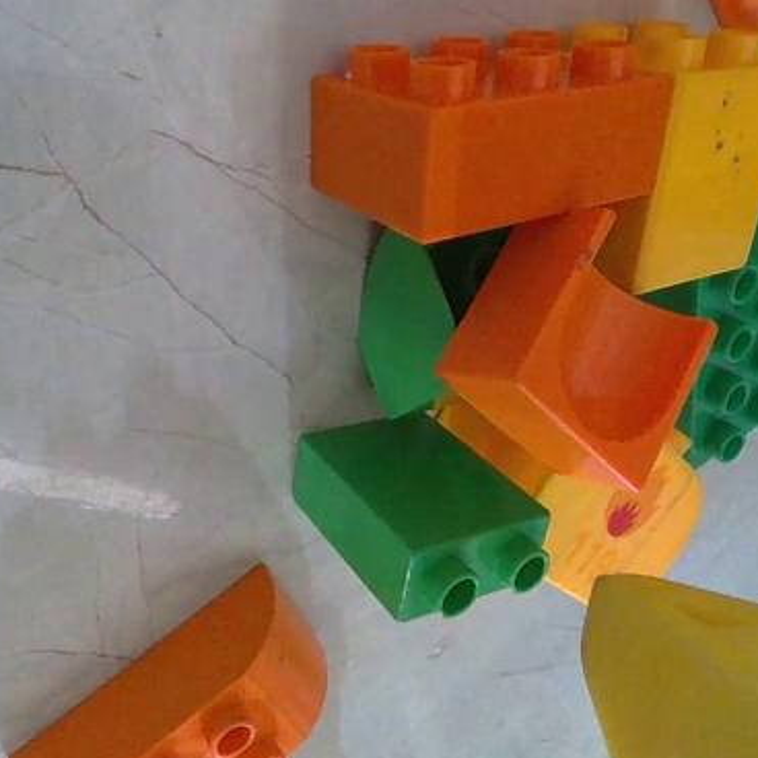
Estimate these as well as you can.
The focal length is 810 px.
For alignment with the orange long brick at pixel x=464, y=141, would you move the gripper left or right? Pretty sure it's right.
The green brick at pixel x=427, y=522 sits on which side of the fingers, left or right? Right, that's it.
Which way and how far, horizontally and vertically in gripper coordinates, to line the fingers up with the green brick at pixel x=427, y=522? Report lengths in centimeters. To line the gripper up with the green brick at pixel x=427, y=522 in its own frame, it should move 2.7 cm to the right and 2.1 cm down.
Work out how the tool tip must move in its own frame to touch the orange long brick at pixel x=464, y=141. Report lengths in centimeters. It's 2.6 cm to the right, 4.5 cm up and 4.2 cm forward in the gripper's frame.
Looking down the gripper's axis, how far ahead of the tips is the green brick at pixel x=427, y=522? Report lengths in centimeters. I'd say 4.1 cm.
